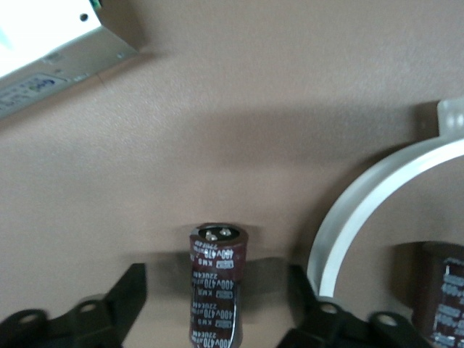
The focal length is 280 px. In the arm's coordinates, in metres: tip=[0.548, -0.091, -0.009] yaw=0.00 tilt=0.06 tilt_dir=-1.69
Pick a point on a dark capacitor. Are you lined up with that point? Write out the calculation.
Dark capacitor: pixel (216, 279)
Going straight down, the gripper lands at: (216, 283)
Error right in the picture ≈ 0.002 m
Error up in the picture ≈ 0.018 m
Picture right, in the arm's axes = (cos(yaw), sin(yaw)) = (cos(0.00), sin(0.00)) = (1.000, 0.000)
Picture up, in the arm's axes = (-sin(yaw), cos(yaw)) = (0.000, 1.000)
Move = error right × picture right + error up × picture up = 0.002 × (1.000, 0.000) + 0.018 × (0.000, 1.000) = (0.002, 0.018) m
Goal = tip + move = (0.548, -0.091) + (0.002, 0.018) = (0.550, -0.073) m
Distance to move = √(0.002² + 0.018²) = 0.018 m
Lined up (within 0.02 m)? 0.018 < 0.02, so yes
